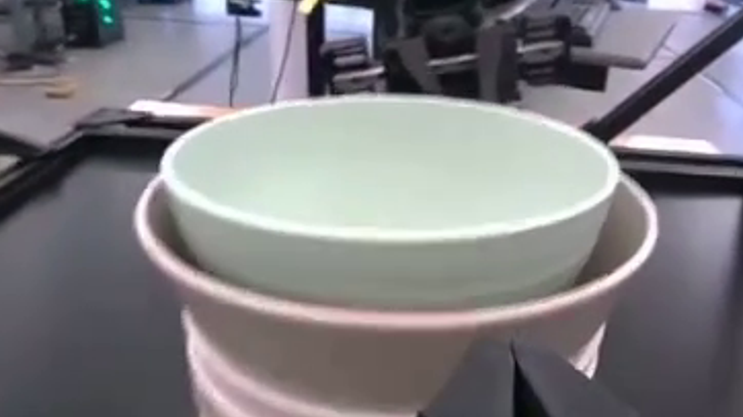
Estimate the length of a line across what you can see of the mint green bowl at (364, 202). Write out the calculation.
True size ~ 12.7 cm
Edge pixels: (170, 193), (607, 210)
Apparent size = sqrt((607 - 170)**2 + (210 - 193)**2) = 437 px
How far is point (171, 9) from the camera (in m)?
5.594
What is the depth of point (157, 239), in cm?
18.9
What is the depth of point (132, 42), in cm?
496.9
